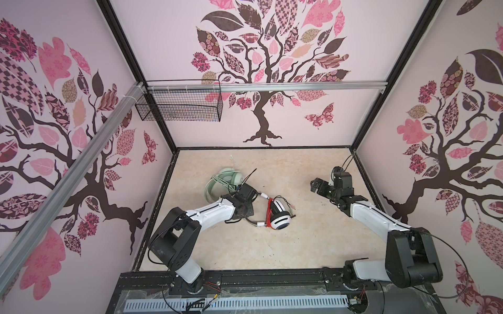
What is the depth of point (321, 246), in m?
0.847
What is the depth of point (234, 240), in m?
0.878
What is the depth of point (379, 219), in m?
0.525
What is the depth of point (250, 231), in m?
0.896
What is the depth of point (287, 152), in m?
1.220
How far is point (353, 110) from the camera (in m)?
1.101
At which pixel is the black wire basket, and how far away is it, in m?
(198, 105), 0.806 m
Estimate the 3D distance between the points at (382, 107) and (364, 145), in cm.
25.7
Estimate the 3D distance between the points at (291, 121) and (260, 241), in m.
0.701
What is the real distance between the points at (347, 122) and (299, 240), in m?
0.765
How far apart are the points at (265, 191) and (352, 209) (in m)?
0.496
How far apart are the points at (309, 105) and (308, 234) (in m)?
0.680
